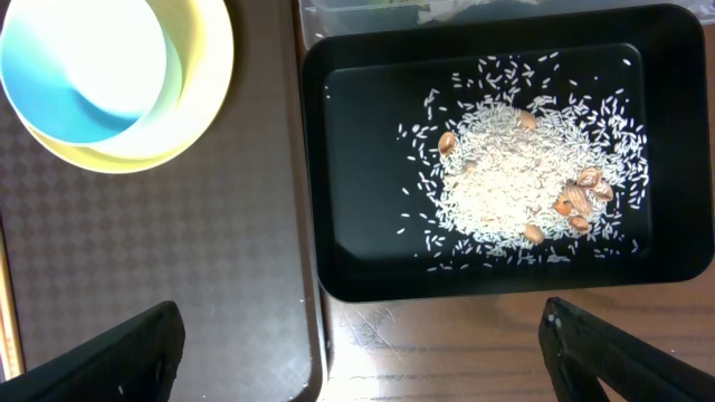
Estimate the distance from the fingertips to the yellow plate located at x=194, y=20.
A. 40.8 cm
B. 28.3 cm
B

